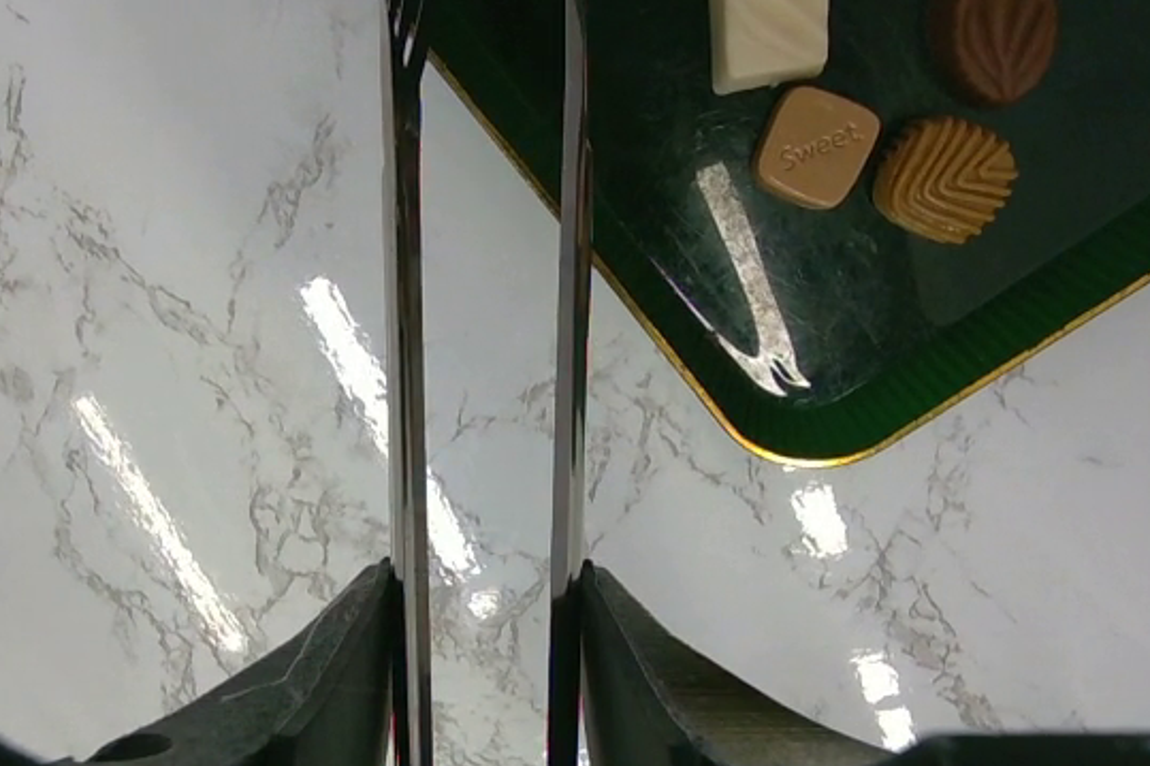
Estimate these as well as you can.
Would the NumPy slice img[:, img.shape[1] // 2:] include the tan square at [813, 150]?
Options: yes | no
yes

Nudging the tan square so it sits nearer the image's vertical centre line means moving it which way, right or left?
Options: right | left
left

